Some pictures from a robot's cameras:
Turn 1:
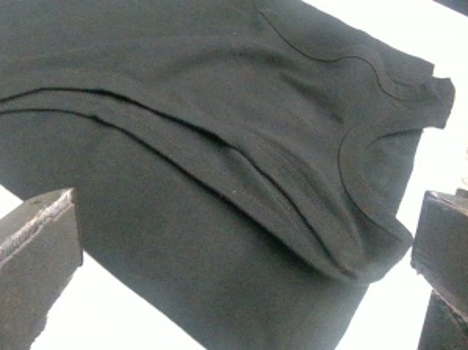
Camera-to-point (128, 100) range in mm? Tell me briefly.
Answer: 226 mm from the camera.
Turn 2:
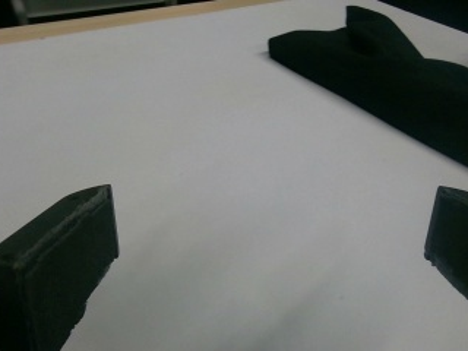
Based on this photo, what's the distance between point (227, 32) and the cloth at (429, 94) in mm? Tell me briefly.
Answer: Best guess: 250 mm.
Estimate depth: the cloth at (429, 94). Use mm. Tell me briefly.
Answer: Close to 284 mm.
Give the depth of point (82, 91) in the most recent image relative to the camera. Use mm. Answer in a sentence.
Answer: The camera is 280 mm from point (82, 91) in the most recent image.
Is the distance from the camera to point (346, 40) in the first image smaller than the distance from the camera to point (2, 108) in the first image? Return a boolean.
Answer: false
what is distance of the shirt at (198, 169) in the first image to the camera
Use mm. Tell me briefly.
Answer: Roughly 201 mm.
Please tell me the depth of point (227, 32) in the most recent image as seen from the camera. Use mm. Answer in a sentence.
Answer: It's about 409 mm away.
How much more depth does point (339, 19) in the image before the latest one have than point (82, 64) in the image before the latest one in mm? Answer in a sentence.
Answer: It's 155 mm farther away.
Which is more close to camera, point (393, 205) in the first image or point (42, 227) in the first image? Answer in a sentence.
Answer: I'd say point (42, 227) in the first image.
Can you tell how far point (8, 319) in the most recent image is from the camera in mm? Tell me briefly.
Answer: Depth: 56 mm.
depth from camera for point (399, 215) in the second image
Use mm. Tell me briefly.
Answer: About 214 mm.
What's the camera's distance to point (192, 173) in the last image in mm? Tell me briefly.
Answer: Maybe 223 mm.
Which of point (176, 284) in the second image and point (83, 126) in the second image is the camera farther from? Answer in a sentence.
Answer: Point (83, 126) in the second image sits farther back.
